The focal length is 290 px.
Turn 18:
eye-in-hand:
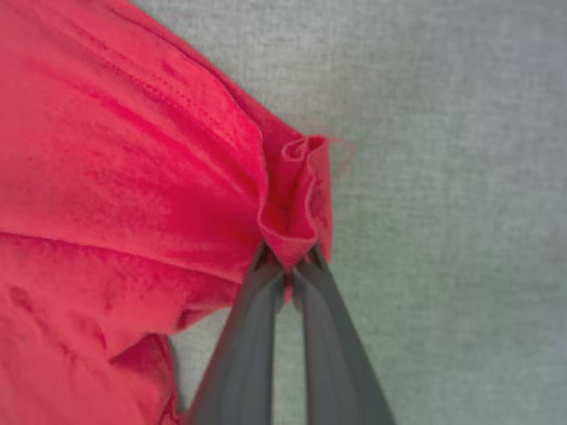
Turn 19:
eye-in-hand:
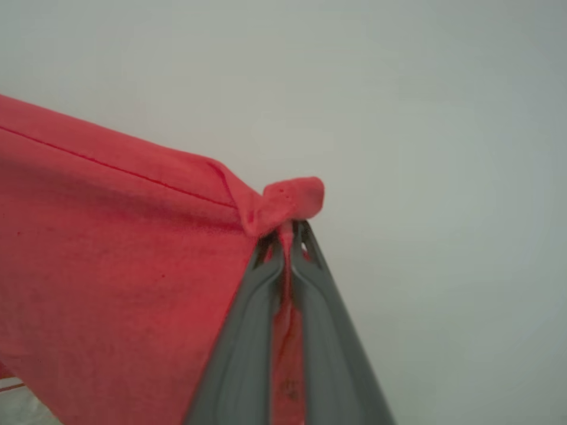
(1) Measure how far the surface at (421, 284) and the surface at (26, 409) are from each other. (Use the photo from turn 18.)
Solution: about 19.8 cm
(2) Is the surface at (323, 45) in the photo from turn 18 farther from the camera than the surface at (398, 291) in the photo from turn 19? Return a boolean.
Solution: false
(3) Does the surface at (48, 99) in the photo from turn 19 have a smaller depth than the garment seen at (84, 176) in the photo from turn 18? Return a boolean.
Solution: false
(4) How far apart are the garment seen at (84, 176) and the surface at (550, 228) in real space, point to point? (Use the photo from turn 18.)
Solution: about 20.1 cm
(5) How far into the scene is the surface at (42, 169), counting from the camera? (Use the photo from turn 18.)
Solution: about 12.3 cm
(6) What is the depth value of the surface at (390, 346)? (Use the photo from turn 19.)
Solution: about 31.3 cm
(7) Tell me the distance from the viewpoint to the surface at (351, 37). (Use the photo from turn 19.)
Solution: about 23.3 cm
